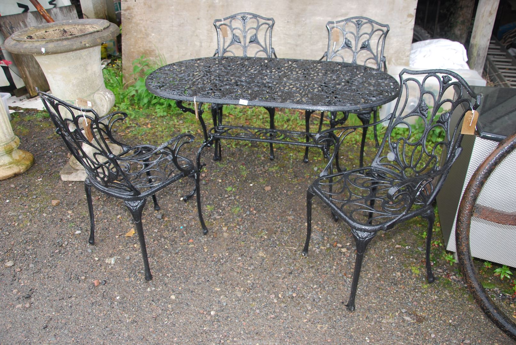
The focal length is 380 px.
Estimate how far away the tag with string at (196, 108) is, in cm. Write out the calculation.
Endpoints: (194, 96), (197, 119)
Physical size ≈ 15.9 cm
Size in pixels = √((197 - 194)² + (119 - 96)²) = 23 px
Depth = focal length × physical size / size in pixels = 380 × 15.9 / 23 = 262.7 cm
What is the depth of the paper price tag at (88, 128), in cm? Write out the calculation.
Endpoints: (86, 117), (90, 142)
Physical size ≈ 13.3 cm
Size in pixels = √((90 - 86)² + (142 - 117)²) = 25 px
Depth = focal length × physical size / size in pixels = 380 × 13.3 / 25 = 202.2 cm
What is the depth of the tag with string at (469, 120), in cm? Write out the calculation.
Endpoints: (472, 109), (467, 134)
Physical size ≈ 12.5 cm
Size in pixels = √((472 - 467)² + (134 - 109)²) = 25 px
Depth = focal length × physical size / size in pixels = 380 × 12.5 / 25 = 190.0 cm
